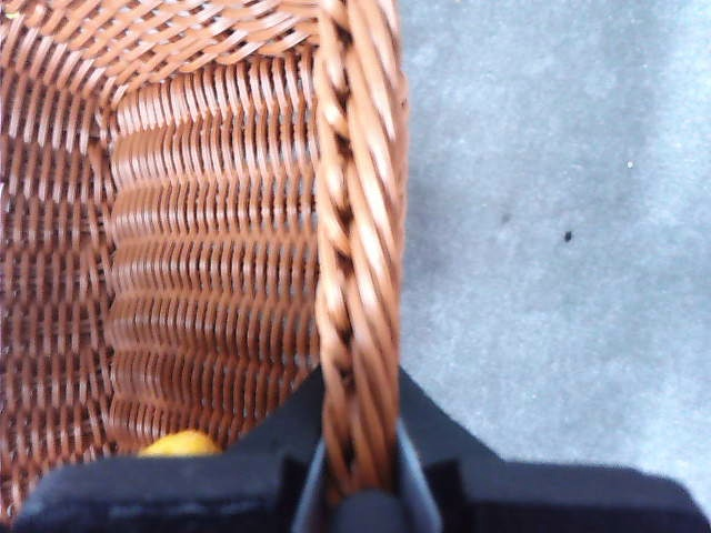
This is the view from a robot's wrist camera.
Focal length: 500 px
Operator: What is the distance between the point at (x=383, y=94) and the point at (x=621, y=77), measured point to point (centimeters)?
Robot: 14.4 centimetres
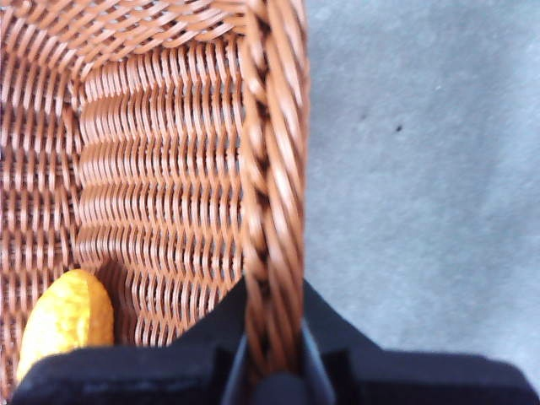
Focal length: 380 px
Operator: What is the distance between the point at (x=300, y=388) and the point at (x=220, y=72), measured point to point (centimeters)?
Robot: 15.9 centimetres
